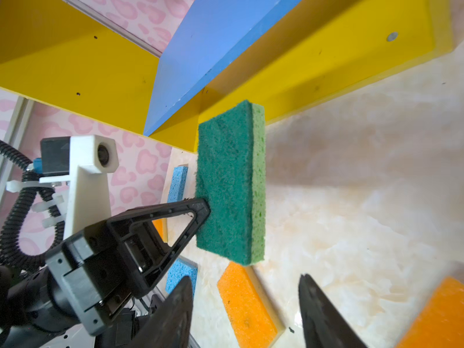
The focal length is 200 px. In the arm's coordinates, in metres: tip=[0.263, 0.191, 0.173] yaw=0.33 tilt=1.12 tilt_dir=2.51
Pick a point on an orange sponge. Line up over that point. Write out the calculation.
Orange sponge: pixel (459, 320)
Where the gripper would land: (368, 269)
Error right in the picture ≈ 0.057 m
Error up in the picture ≈ -0.027 m
Picture right, in the arm's axes = (cos(yaw), sin(yaw)) = (cos(0.33), sin(0.33)) = (0.946, 0.324)
Picture up, in the arm's axes = (-sin(yaw), cos(yaw)) = (-0.324, 0.946)
Move = error right · picture right + error up · picture up = 0.057 · (0.946, 0.324) + (-0.027) · (-0.324, 0.946) = (0.063, -0.007) m
New position = tip + move = (0.263, 0.191) + (0.063, -0.007) = (0.326, 0.184) m
Length of the move = √(0.063² + (-0.007)²) = 0.063 m
Lined up already (within 0.02 m)? 0.063 ≥ 0.02, so no
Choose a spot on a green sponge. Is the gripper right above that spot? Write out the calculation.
Green sponge: pixel (231, 135)
Where the gripper would land: (368, 269)
Error right in the picture ≈ -0.032 m
Error up in the picture ≈ 0.100 m
Picture right, in the arm's axes = (cos(yaw), sin(yaw)) = (cos(0.33), sin(0.33)) = (0.946, 0.324)
Picture up, in the arm's axes = (-sin(yaw), cos(yaw)) = (-0.324, 0.946)
Move = error right · picture right + error up · picture up = -0.032 · (0.946, 0.324) + 0.100 · (-0.324, 0.946) = (-0.063, 0.084) m
New position = tip + move = (0.263, 0.191) + (-0.063, 0.084) = (0.200, 0.275) m
Length of the move = √((-0.063)² + 0.084²) = 0.105 m
Lined up (within 0.02 m)? 0.105 ≥ 0.02, so no
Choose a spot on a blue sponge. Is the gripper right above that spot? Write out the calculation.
Blue sponge: pixel (181, 268)
Where the gripper would land: (368, 269)
Error right in the picture ≈ -0.389 m
Error up in the picture ≈ -0.014 m
Picture right, in the arm's axes = (cos(yaw), sin(yaw)) = (cos(0.33), sin(0.33)) = (0.946, 0.324)
Picture up, in the arm's axes = (-sin(yaw), cos(yaw)) = (-0.324, 0.946)
Move = error right · picture right + error up · picture up = -0.389 · (0.946, 0.324) + (-0.014) · (-0.324, 0.946) = (-0.363, -0.139) m
New position = tip + move = (0.263, 0.191) + (-0.363, -0.139) = (-0.100, 0.052) m
Length of the move = √((-0.363)² + (-0.139)²) = 0.389 m
Lined up (within 0.02 m)? 0.389 ≥ 0.02, so no
